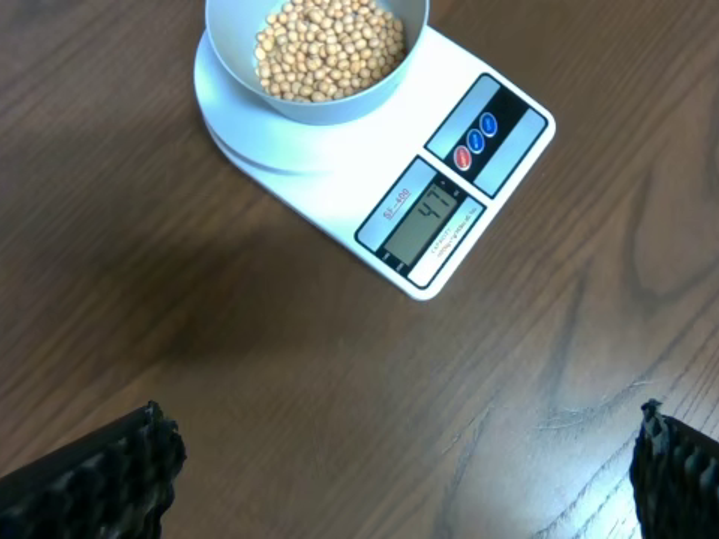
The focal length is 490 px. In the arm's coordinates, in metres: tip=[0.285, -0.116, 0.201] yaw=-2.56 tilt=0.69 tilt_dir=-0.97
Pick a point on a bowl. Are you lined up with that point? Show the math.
Bowl: at (234, 50)
Going straight down, the gripper lands at: (412, 402)
Offset right in the picture ≈ -0.100 m
Offset up in the picture ≈ 0.192 m
Picture right, in the arm's axes = (cos(yaw), sin(yaw)) = (cos(-2.56), sin(-2.56)) = (-0.836, -0.549)
Picture up, in the arm's axes = (-sin(yaw), cos(yaw)) = (0.549, -0.836)
Move = offset right × picture right + offset up × picture up = -0.100 × (-0.836, -0.549) + 0.192 × (0.549, -0.836) = (0.189, -0.106) m
Goal = tip + move = (0.285, -0.116) + (0.189, -0.106) = (0.474, -0.222) m
Length of the move = √(0.189² + (-0.106)²) = 0.217 m
Lined up (within 0.02 m)? 0.217 ≥ 0.02, so no
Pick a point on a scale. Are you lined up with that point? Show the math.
Scale: at (454, 192)
Going straight down, the gripper lands at: (412, 402)
Offset right in the picture ≈ 0.026 m
Offset up in the picture ≈ 0.129 m
Picture right, in the arm's axes = (cos(yaw), sin(yaw)) = (cos(-2.56), sin(-2.56)) = (-0.836, -0.549)
Picture up, in the arm's axes = (-sin(yaw), cos(yaw)) = (0.549, -0.836)
Move = offset right × picture right + offset up × picture up = 0.026 × (-0.836, -0.549) + 0.129 × (0.549, -0.836) = (0.049, -0.122) m
Goal = tip + move = (0.285, -0.116) + (0.049, -0.122) = (0.334, -0.238) m
Length of the move = √(0.049² + (-0.122)²) = 0.131 m
Lined up (within 0.02 m)? 0.131 ≥ 0.02, so no
